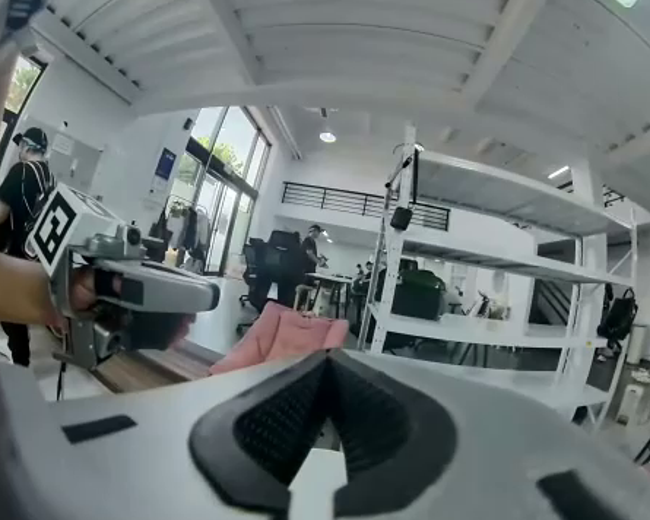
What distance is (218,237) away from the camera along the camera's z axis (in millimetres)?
5387

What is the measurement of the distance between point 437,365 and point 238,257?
5.97 m

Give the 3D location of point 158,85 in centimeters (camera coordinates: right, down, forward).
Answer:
(-205.7, -207.8, 180.1)

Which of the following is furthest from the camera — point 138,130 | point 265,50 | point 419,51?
point 138,130

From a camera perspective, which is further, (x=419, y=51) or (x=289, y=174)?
(x=289, y=174)

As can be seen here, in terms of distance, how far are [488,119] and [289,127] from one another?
6456 millimetres

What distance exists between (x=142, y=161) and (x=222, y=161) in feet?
8.55

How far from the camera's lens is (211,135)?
415.8 cm

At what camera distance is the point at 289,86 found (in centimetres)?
161.9

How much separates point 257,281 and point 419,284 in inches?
63.10

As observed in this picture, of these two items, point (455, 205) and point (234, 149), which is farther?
point (234, 149)

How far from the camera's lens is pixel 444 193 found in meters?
1.39

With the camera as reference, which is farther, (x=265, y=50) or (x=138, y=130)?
(x=138, y=130)

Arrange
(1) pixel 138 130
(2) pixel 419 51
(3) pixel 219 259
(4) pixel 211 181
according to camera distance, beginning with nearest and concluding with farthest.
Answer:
1. (2) pixel 419 51
2. (1) pixel 138 130
3. (4) pixel 211 181
4. (3) pixel 219 259

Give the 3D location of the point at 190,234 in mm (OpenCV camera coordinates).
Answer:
(-2436, -431, 3595)

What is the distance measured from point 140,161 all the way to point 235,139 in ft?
10.84

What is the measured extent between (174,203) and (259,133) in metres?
4.15

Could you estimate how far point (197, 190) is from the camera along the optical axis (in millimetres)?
4240

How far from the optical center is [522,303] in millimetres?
3123

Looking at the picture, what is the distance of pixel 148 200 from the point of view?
110.34 inches

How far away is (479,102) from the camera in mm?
1397

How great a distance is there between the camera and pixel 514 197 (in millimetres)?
1117

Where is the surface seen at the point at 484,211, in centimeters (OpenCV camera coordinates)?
(127.5, -37.2, 149.2)
